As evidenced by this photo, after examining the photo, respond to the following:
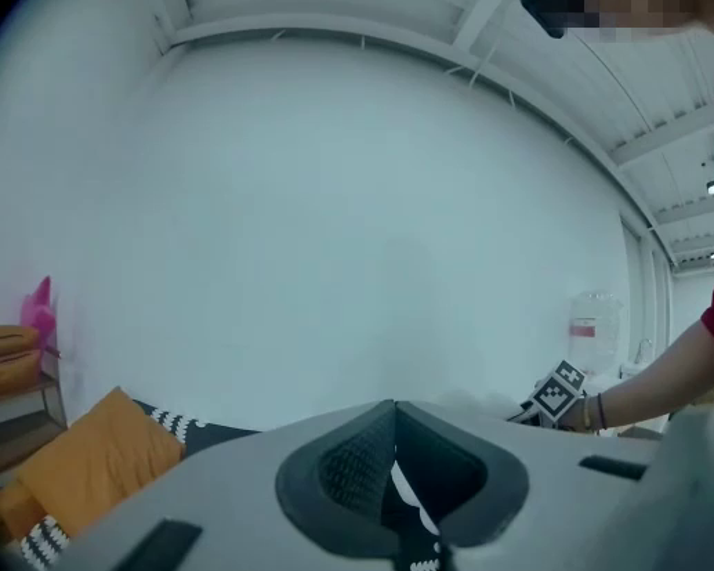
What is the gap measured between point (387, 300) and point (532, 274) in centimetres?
75.9

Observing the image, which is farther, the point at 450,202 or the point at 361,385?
the point at 450,202

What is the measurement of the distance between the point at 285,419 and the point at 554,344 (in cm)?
130.4

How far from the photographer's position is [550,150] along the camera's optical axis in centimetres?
96.9

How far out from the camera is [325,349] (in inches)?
26.65

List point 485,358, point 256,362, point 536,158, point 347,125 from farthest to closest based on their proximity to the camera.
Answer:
point 536,158
point 347,125
point 485,358
point 256,362

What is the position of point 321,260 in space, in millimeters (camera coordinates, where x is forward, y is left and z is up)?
(716, 123, 85)

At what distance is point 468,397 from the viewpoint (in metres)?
0.696

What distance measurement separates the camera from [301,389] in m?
0.649

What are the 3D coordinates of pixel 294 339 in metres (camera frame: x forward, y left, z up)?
(0.673, 0.208, -0.175)

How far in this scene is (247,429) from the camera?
60.4 cm

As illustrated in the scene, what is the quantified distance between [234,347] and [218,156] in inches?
29.44

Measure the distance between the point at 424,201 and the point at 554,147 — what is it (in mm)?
1384

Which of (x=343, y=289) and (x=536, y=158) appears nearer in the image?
(x=343, y=289)

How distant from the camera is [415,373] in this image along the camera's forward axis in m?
0.692

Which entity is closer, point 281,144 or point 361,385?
point 361,385

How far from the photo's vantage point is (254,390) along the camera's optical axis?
2.078 ft

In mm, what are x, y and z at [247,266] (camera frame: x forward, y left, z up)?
(689, 374, 69)

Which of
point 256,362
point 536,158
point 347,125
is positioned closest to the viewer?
point 256,362

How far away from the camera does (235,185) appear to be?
28.36 inches

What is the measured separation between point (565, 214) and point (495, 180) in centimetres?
61.8

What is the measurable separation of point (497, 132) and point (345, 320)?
1355mm

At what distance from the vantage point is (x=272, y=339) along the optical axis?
66.6 cm
